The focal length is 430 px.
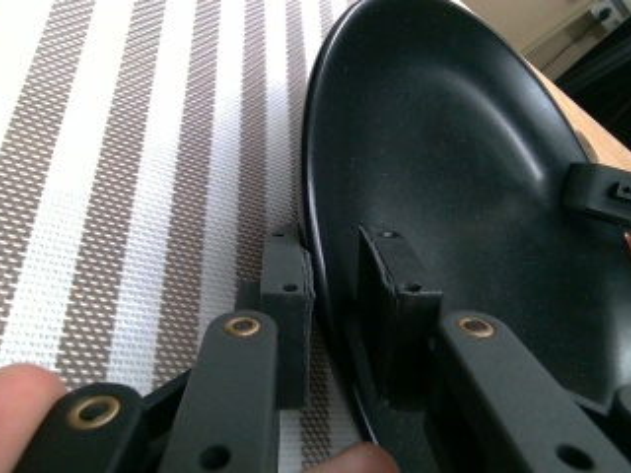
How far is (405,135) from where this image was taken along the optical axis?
18.4cm

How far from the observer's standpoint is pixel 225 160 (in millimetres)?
147

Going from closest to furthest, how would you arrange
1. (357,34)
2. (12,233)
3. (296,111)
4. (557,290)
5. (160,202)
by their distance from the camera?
1. (12,233)
2. (160,202)
3. (357,34)
4. (296,111)
5. (557,290)

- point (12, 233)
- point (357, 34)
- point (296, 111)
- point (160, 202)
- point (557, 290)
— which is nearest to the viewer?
point (12, 233)

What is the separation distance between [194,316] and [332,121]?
0.079 meters

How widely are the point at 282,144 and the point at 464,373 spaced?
0.125 metres

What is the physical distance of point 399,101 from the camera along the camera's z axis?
0.184 m

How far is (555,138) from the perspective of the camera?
0.739ft

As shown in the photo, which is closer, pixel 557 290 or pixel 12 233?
pixel 12 233

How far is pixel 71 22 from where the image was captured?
128 mm

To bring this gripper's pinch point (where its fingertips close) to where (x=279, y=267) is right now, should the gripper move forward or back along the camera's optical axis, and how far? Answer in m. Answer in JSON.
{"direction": "back", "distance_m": 0.030}

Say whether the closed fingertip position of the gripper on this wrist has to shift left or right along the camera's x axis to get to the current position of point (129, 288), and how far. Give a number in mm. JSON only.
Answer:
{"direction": "left", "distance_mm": 52}

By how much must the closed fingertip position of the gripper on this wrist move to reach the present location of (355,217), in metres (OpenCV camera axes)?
(0.010, -0.014, 0.032)

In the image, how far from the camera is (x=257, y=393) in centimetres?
5.6

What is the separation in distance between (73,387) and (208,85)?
110 mm

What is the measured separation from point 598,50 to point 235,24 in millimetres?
1688

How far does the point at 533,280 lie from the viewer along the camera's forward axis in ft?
0.663

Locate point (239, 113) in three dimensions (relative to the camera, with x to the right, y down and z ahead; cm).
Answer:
(-2.9, -4.6, 16.0)

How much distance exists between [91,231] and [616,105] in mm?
1781

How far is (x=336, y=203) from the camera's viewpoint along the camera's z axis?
13.5 centimetres

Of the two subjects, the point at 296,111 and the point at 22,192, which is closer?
the point at 22,192

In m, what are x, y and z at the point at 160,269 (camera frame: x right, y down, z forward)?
(-0.043, 0.009, 0.117)

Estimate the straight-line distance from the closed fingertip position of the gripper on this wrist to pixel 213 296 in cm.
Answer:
3.6

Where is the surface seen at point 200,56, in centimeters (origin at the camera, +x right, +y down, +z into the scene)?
(-4.3, -6.8, 15.9)

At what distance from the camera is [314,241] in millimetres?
91

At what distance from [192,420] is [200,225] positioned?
85 mm
